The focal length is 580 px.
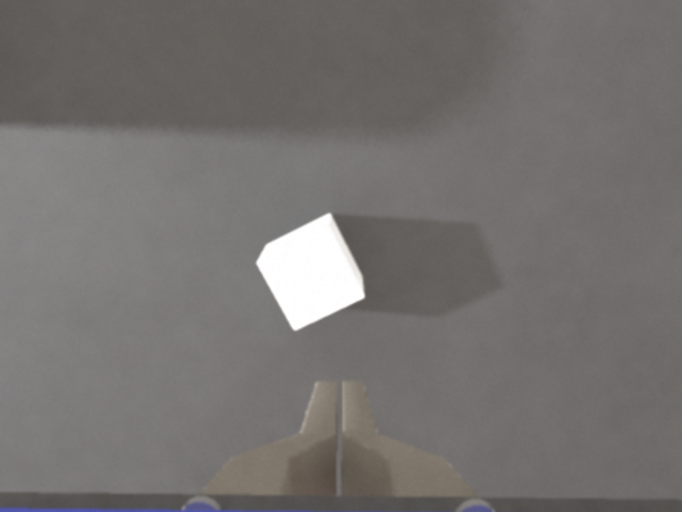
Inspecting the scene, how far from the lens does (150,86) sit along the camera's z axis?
0.238 meters

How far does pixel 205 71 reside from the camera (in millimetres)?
237

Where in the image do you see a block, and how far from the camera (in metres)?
(312, 272), 0.225 metres

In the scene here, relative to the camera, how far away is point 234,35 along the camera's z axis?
9.19 inches

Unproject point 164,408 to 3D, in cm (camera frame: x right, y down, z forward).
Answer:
(-8.3, 7.2, 27.3)

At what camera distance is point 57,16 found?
0.232 meters

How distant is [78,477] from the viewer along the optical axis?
0.923 ft

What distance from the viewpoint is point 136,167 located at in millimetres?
246

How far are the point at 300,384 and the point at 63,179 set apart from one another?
0.136 m

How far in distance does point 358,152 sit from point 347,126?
0.011 meters

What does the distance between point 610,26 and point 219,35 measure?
0.155 meters

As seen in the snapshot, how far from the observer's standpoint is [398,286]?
0.258m

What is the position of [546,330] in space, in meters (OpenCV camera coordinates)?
(0.093, 0.034, 0.263)

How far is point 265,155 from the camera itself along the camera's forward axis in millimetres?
245
